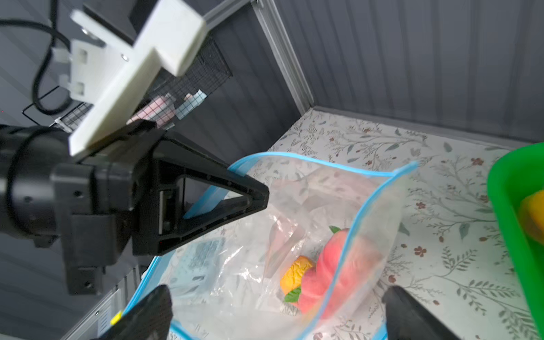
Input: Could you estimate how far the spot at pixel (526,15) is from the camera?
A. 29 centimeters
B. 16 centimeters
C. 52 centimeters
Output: A. 29 centimeters
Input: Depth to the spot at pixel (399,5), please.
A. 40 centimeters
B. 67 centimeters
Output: A. 40 centimeters
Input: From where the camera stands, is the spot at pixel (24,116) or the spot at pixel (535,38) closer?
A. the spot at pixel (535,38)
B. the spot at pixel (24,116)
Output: A. the spot at pixel (535,38)
